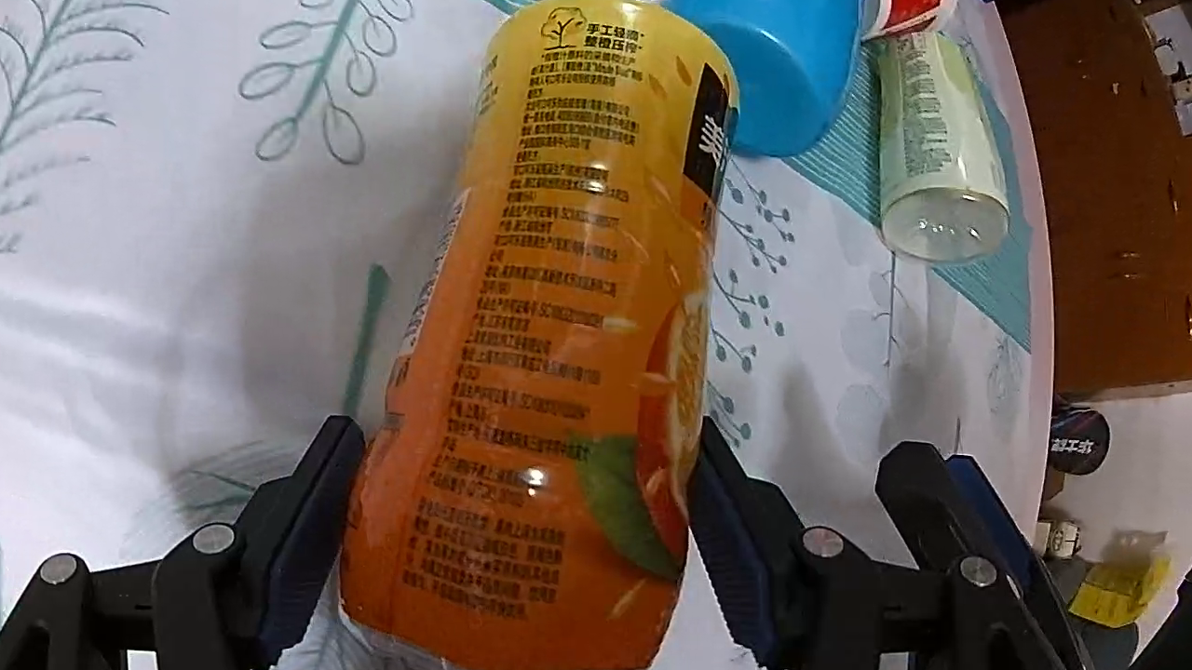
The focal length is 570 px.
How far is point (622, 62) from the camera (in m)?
0.099
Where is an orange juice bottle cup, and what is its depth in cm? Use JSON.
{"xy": [564, 322], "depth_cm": 8.4}
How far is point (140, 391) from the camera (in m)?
0.108
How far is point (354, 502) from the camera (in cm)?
8.7
